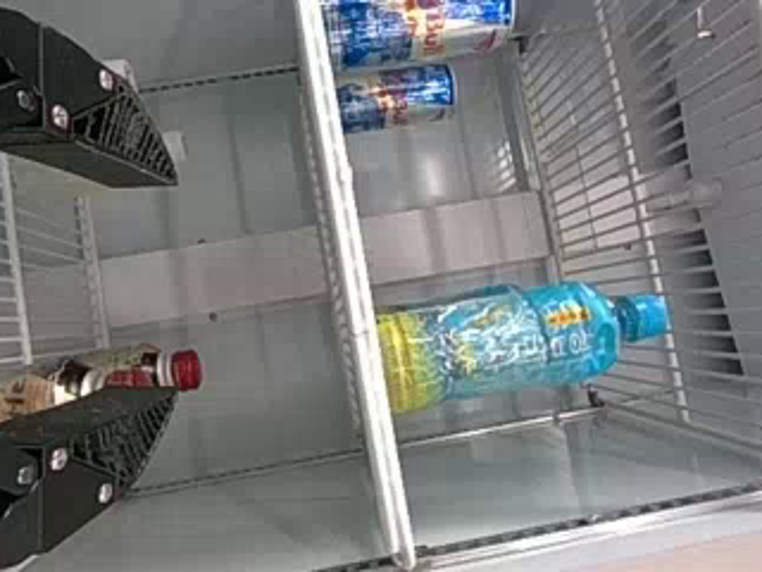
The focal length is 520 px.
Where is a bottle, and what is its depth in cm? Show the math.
Location: (498, 339)
Opposite edges: (517, 290), (533, 387)
Size in the image = sqrt((533 - 517)**2 + (387 - 290)**2) = 98 px
Real size ~ 6.5 cm
Depth = focal length * real size / size in the image = 520 * 6.5 / 98 = 34.5 cm
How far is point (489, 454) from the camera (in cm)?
52.3
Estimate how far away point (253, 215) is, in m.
0.65
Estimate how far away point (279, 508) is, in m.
0.47
